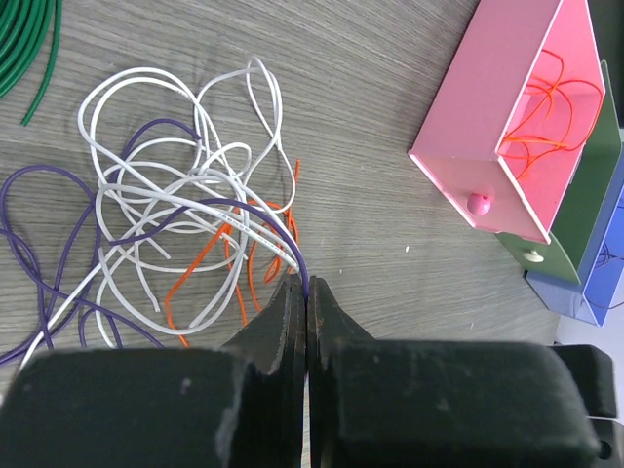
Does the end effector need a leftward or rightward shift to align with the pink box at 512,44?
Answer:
My answer: right.
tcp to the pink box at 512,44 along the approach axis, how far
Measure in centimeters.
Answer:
20.7 cm.
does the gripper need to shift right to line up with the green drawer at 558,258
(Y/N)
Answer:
Y
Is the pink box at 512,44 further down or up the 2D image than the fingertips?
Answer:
The pink box at 512,44 is further up in the 2D image.
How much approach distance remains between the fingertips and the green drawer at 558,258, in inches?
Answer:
6.7 in from the fingertips.
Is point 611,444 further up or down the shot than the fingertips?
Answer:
In the shot, point 611,444 appears further down.
